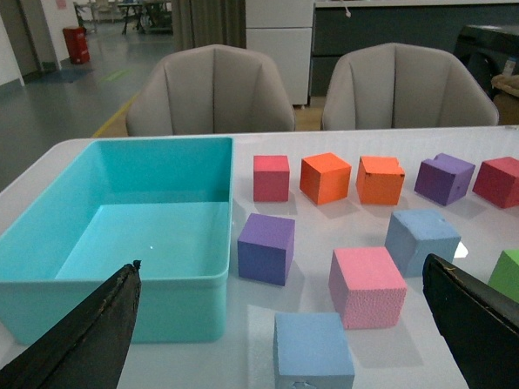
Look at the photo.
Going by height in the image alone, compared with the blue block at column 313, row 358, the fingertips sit higher.
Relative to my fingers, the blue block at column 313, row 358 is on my right.
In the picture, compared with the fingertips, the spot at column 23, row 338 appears lower.
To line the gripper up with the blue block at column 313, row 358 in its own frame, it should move 0.051 m right and 0.193 m down.
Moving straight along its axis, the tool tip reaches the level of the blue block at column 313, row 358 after 0.095 m.
